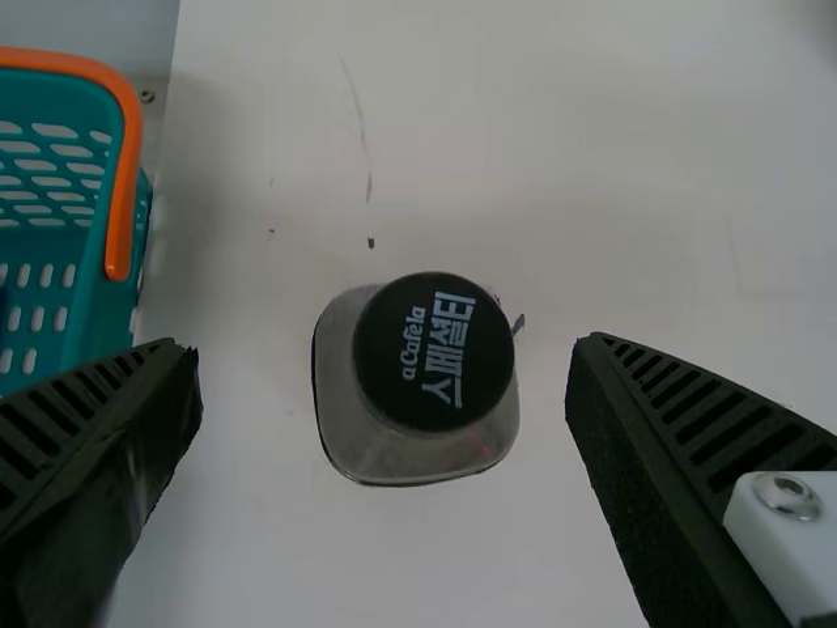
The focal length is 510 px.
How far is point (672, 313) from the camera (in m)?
0.310
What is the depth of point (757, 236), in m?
0.331
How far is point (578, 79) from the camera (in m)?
0.350
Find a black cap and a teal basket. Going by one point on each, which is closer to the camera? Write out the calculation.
Black cap: pixel (432, 347), depth ≈ 11.6 cm
Teal basket: pixel (45, 134), depth ≈ 30.9 cm
Depths: 11.6 < 30.9
Closer to the camera: black cap
